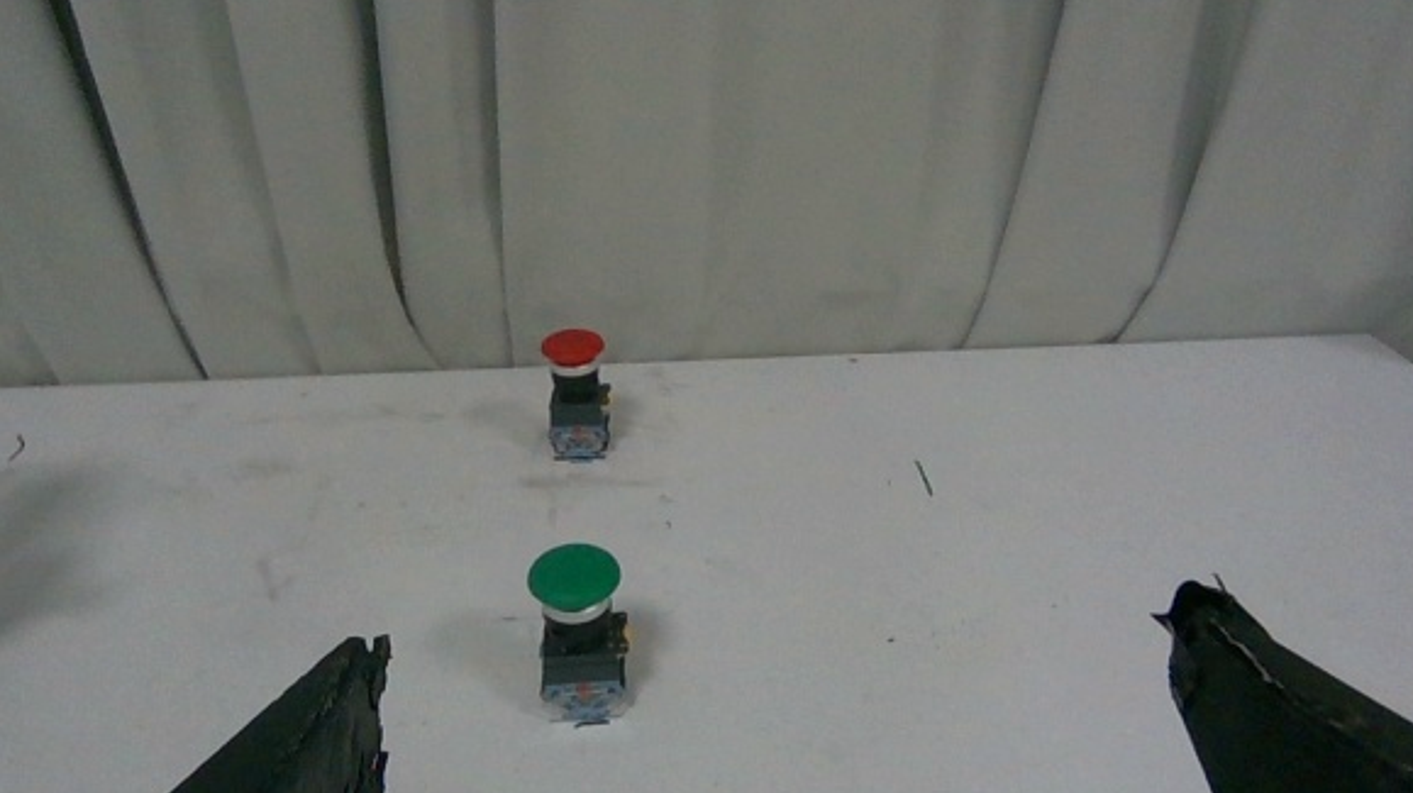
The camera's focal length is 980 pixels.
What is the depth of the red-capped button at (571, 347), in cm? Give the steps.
True size ≈ 3.7 cm
Endpoints: (542, 347), (604, 347)
Size in pixels = 604 − 542 = 62 px
Distance from the camera = focal length × true size ÷ size in pixels = 980 × 3.7 ÷ 62 = 58.5 cm
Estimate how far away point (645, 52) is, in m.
0.573
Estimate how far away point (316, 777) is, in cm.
8.3
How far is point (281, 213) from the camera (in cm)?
62.2
